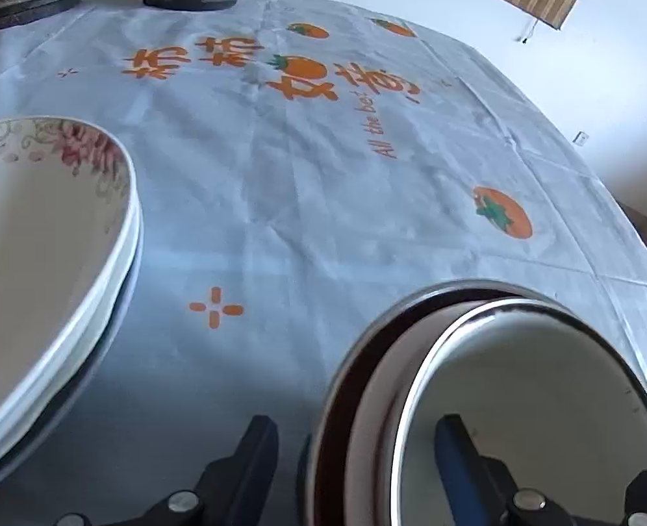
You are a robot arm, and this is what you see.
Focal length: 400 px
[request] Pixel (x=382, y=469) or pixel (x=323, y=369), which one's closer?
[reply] pixel (x=382, y=469)
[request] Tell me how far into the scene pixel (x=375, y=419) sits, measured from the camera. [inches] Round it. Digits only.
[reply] 3
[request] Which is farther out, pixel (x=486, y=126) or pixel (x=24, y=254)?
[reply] pixel (x=486, y=126)
